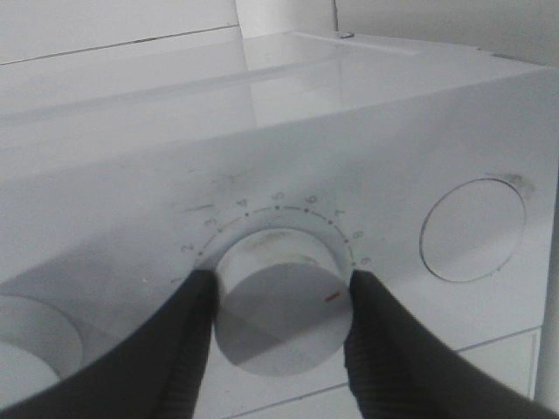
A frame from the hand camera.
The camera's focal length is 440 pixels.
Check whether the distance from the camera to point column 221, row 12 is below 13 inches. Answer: No
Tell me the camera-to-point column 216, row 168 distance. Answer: 4.4 inches
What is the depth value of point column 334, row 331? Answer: 4.4 inches
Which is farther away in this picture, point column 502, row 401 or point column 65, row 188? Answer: Point column 65, row 188
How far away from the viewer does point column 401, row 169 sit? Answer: 4.7 inches
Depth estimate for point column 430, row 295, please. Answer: 5.5 inches
